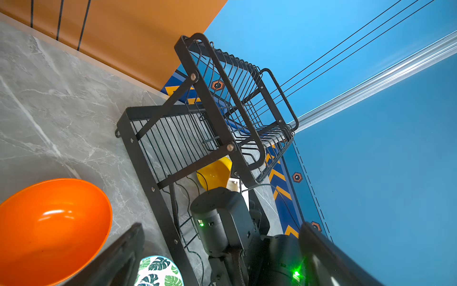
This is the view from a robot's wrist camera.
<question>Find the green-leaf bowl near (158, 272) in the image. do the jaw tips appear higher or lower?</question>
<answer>In the image, the jaw tips appear higher than the green-leaf bowl near (158, 272).</answer>
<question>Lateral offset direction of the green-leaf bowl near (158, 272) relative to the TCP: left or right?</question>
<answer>Left, that's it.</answer>
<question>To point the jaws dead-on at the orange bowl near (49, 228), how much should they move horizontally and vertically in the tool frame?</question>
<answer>Go 23.9 cm left and 11.1 cm down.</answer>
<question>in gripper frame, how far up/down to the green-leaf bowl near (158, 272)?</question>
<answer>Go 22.3 cm down.</answer>
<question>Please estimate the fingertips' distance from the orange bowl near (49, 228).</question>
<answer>Estimated at 27.6 cm.</answer>
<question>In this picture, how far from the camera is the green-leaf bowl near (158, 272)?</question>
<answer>Somewhere near 27.3 cm.</answer>
